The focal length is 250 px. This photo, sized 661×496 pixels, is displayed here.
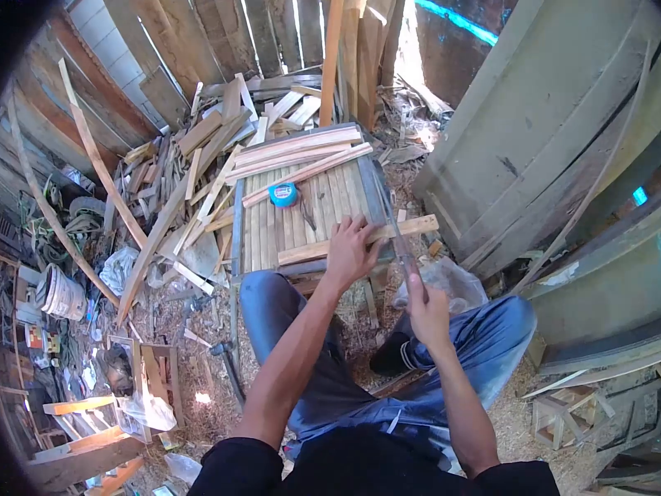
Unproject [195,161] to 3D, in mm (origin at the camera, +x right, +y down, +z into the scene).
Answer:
(-535, -339, 855)

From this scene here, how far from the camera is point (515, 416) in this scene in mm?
548

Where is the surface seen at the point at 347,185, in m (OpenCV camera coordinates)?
(0.038, -0.140, 0.559)

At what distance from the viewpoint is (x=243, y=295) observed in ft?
1.336

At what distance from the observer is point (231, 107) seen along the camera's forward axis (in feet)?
2.761

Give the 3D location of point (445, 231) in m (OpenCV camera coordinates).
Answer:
(0.383, -0.059, 0.790)

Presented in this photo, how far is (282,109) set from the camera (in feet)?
2.975

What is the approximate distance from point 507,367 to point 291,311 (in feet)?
1.379

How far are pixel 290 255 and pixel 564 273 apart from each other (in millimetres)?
662

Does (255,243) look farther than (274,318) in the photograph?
Yes

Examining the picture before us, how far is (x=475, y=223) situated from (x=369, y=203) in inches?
14.59

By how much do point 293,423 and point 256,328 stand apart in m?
0.206

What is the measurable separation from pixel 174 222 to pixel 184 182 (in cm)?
22.5

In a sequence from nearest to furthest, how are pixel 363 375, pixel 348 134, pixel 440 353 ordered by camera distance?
pixel 440 353
pixel 348 134
pixel 363 375

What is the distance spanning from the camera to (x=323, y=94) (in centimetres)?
71.1

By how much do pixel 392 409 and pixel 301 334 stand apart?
23.6 centimetres

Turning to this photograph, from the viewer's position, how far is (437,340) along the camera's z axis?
1.083ft

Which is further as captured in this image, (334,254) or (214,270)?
(214,270)

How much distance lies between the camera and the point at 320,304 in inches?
15.32

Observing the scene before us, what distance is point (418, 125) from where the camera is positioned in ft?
3.634

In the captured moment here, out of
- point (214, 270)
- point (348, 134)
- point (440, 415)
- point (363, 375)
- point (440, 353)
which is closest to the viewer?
point (440, 353)

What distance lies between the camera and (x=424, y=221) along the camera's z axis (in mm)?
471
